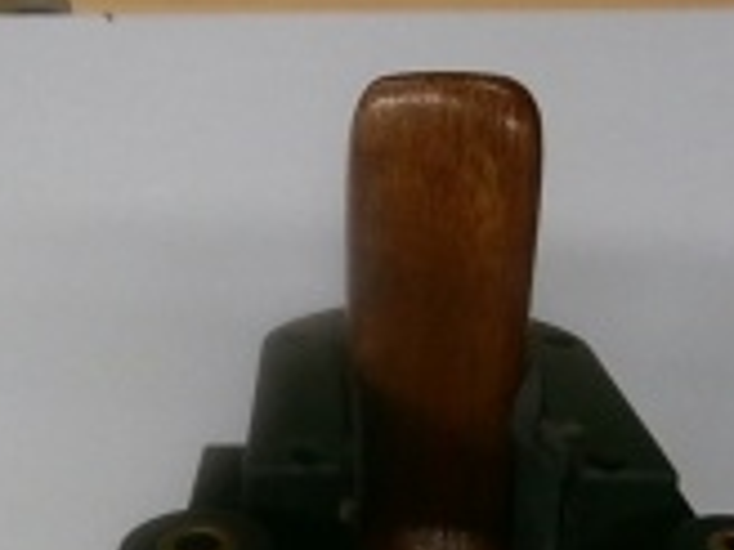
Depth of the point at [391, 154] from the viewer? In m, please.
Approx. 0.081 m.

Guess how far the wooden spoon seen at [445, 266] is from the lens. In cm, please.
Approx. 8.3 cm.

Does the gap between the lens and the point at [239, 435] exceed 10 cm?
Yes.

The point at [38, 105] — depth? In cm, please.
Approx. 27.1 cm.

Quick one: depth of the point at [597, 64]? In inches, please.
Approx. 10.2 in.

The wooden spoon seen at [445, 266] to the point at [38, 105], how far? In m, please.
Approx. 0.217 m.

